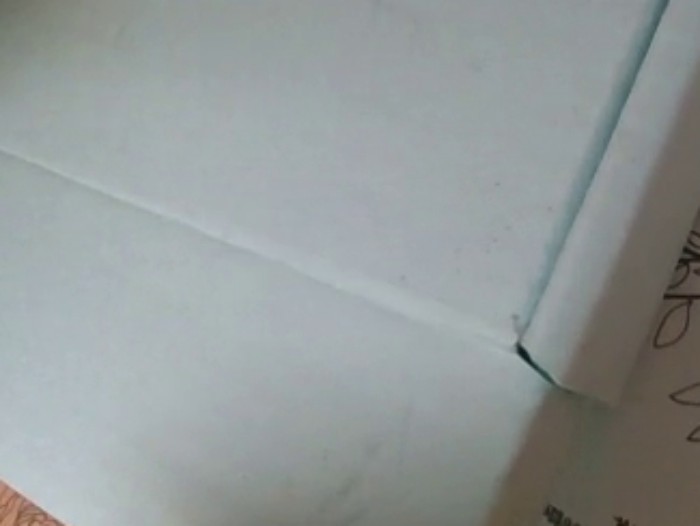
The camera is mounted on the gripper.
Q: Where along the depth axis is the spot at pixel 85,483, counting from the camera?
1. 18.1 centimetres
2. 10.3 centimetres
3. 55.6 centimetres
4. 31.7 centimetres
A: 2.
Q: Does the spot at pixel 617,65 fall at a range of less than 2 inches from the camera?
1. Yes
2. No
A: 2.
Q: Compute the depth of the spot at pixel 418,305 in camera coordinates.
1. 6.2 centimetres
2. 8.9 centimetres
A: 2.
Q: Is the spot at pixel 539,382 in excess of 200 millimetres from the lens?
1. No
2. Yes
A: 1.
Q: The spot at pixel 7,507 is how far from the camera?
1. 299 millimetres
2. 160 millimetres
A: 2.
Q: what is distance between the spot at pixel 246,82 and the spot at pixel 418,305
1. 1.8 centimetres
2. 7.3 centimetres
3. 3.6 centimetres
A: 3.
